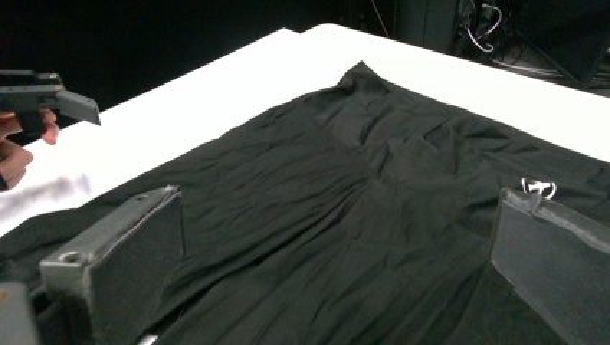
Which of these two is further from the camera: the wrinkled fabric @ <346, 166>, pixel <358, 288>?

My answer is the wrinkled fabric @ <346, 166>.

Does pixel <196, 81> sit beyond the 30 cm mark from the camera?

Yes

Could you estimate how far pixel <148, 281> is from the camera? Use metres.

0.070 m from the camera.

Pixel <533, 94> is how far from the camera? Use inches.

Maybe 14.4 in.

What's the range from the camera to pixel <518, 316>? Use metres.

Close to 0.178 m.

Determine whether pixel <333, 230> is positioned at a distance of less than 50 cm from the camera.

Yes

